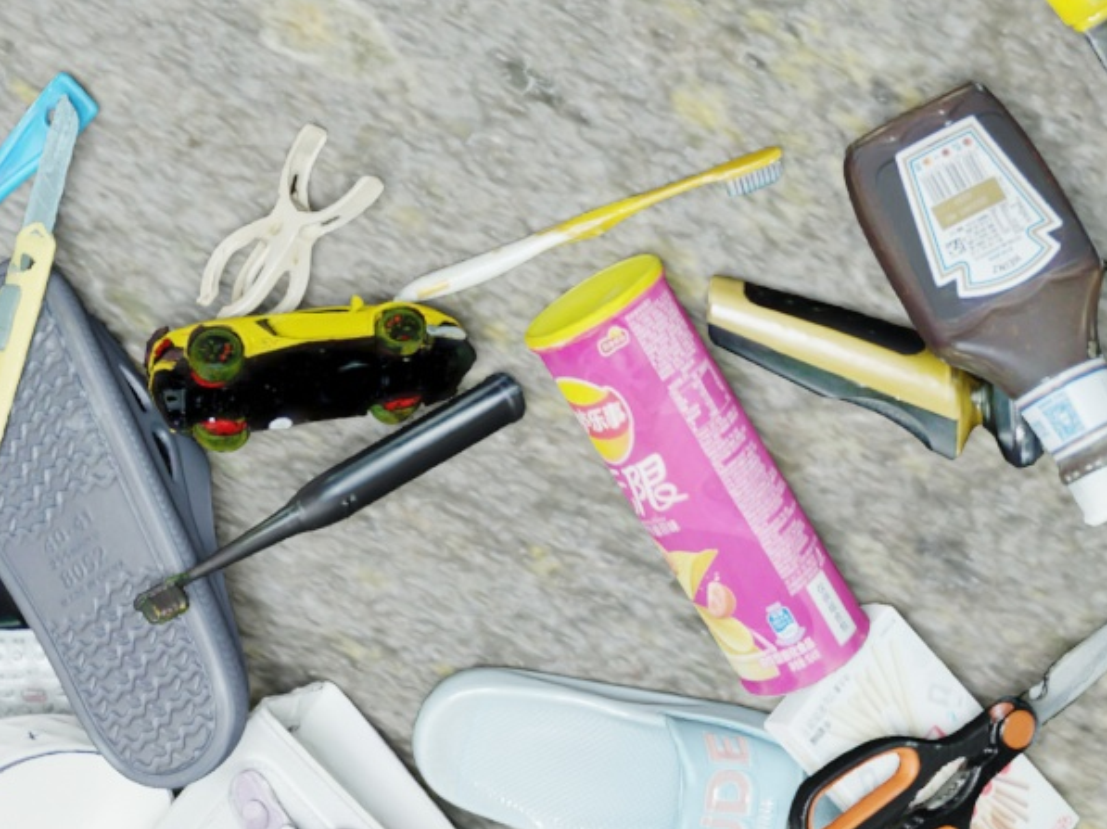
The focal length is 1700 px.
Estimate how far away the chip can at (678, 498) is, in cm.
80.4
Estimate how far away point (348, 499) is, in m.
0.776
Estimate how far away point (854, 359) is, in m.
0.755
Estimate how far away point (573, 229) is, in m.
0.790
